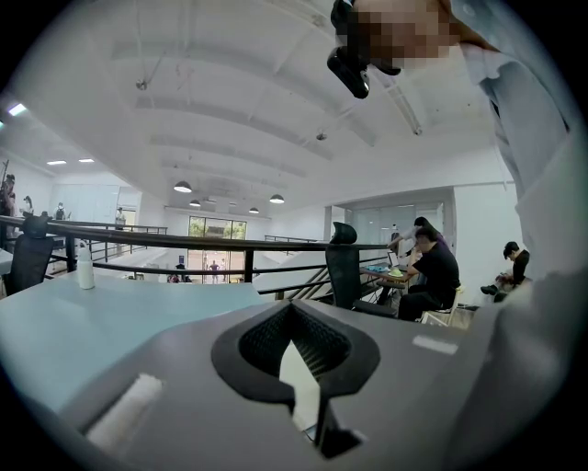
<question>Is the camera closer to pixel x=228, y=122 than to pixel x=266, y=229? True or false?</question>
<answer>True.</answer>
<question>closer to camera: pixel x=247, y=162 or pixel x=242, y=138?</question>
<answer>pixel x=242, y=138</answer>
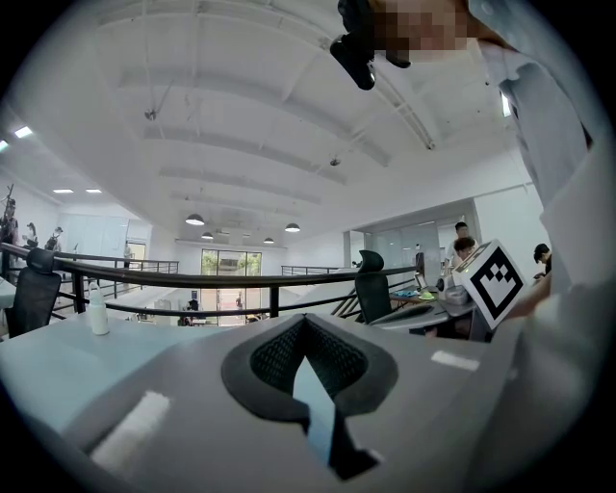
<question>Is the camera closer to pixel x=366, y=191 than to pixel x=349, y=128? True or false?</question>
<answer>False.</answer>
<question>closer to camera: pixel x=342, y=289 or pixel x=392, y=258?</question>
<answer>pixel x=342, y=289</answer>
